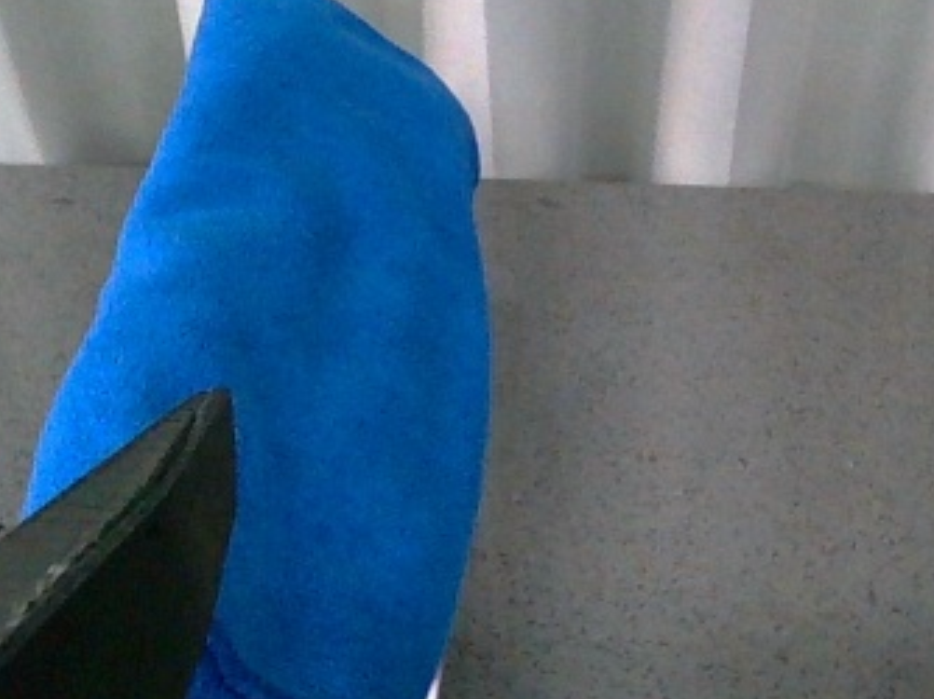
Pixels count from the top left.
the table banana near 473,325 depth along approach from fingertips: Table banana not found
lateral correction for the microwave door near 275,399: Not in the image
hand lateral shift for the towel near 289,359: Left: 9.0cm
